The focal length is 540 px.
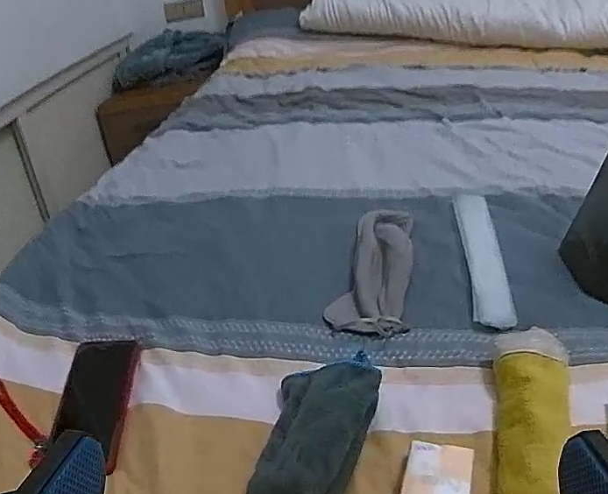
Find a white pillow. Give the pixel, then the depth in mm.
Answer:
(472, 3), 1401 mm

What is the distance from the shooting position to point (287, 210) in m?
0.74

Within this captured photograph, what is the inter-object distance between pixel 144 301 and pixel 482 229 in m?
0.40

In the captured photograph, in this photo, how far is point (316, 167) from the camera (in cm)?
85.0

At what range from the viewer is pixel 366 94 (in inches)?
46.04

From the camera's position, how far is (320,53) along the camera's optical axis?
1.50m

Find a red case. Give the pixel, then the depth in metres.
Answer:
(95, 392), 0.474 metres

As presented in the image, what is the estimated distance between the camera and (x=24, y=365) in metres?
0.52

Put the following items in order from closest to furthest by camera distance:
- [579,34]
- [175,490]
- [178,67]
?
[175,490]
[579,34]
[178,67]

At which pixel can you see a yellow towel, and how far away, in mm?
(529, 444), 343 mm

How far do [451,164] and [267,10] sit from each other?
1.35 meters

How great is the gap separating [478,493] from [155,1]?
2.12 meters

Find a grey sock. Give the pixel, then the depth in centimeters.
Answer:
(375, 269), 56.9 centimeters

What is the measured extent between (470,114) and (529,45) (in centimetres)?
62.1

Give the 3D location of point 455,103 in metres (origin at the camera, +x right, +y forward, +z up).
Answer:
(0.310, 1.070, 0.301)

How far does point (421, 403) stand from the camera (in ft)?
1.42

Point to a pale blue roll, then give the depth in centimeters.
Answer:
(484,262), 56.6 centimeters

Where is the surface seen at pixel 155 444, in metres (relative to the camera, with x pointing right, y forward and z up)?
(-0.127, 0.424, -0.164)

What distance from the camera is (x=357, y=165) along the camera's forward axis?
84.2 centimetres

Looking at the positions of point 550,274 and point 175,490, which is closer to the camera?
point 175,490

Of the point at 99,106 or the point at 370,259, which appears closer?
the point at 370,259

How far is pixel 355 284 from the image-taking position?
1.847ft

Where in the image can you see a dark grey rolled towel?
(314, 449)
